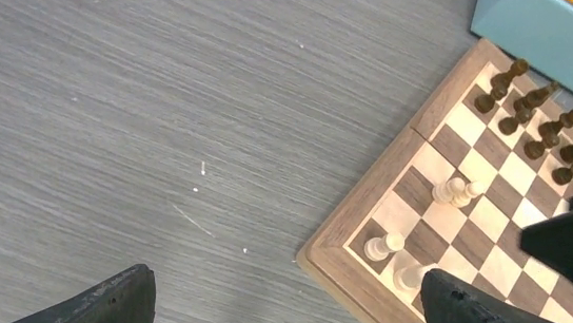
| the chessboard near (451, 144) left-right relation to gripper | right |
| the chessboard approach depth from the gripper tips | 20.9 cm |
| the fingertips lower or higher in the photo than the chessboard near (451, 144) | lower |
